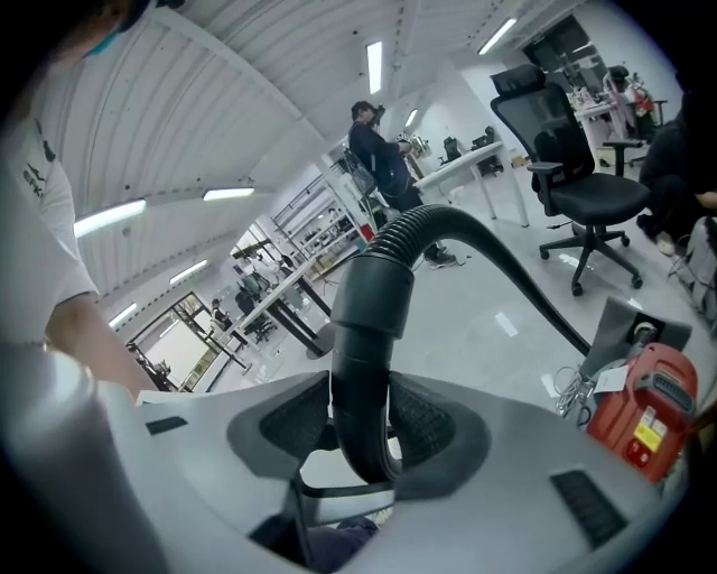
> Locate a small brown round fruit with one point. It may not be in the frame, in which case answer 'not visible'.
not visible
> The spot at (x=416, y=302) — depth? [cm] Tell me briefly.
About 137.6 centimeters.
> How far does the spot at (x=352, y=170) lie from the point of view of this shot? [cm] Tell me briefly.
Close to 120.8 centimeters.
